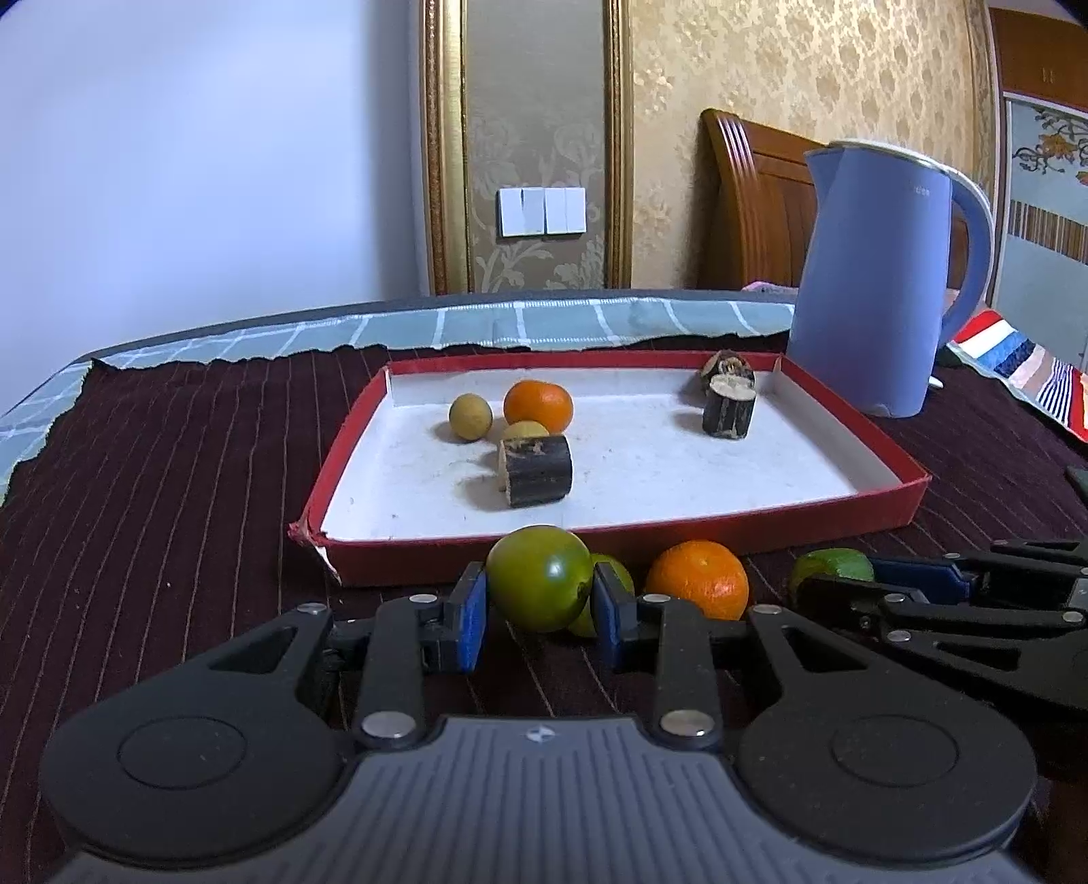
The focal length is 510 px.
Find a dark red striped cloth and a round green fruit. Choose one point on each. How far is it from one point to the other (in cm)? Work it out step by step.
Dark red striped cloth: at (145, 545), depth ≈ 23.1 cm
Round green fruit: at (538, 569), depth ≈ 14.0 cm
Difference across the image ≈ 23.4 cm
Depth difference = 23.1 - 14.0 = 9.1 cm
Total distance = sqrt(difference across the image^2 + depth difference^2) = sqrt(23.4^2 + 9.1^2) = 25.1 cm
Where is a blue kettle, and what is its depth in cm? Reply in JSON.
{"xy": [870, 320], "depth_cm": 34.6}
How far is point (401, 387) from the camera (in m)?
0.359
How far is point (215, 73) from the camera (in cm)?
57.5
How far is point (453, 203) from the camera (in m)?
0.787
